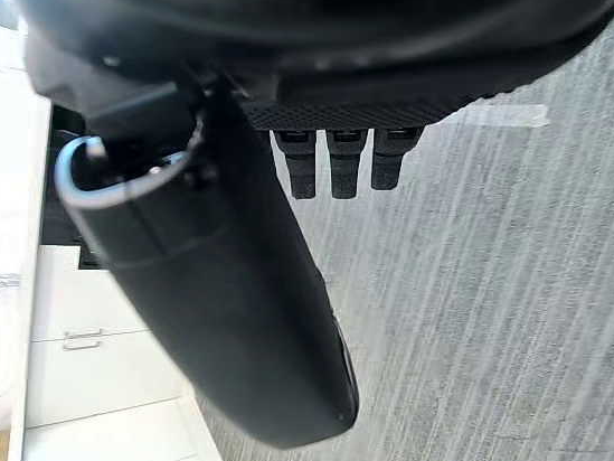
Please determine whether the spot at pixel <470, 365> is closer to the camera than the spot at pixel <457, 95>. no
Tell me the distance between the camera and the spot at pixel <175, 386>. about 69.8 inches
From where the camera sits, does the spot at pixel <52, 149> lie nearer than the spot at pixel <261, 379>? no
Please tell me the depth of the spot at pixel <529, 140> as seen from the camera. about 25.0 inches
